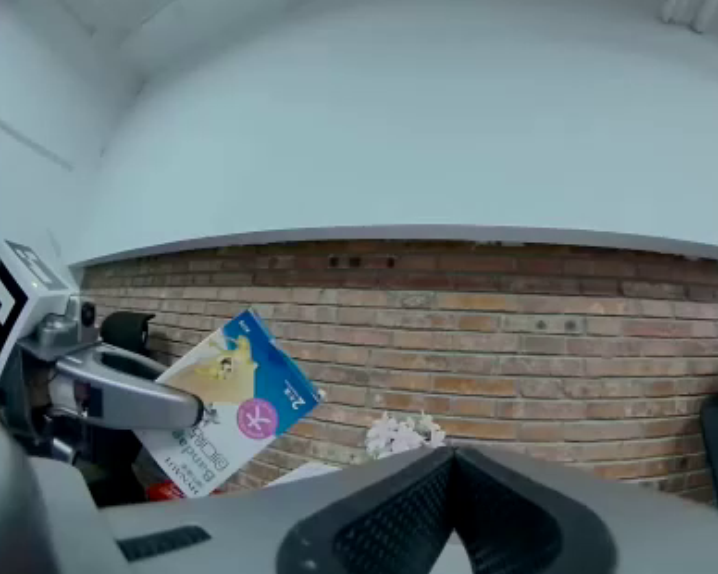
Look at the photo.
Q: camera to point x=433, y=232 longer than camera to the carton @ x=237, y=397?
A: Yes.
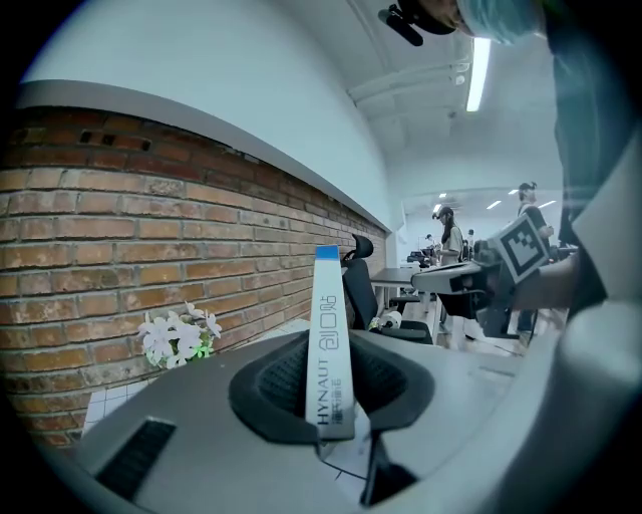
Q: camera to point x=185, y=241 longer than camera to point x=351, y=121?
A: No.
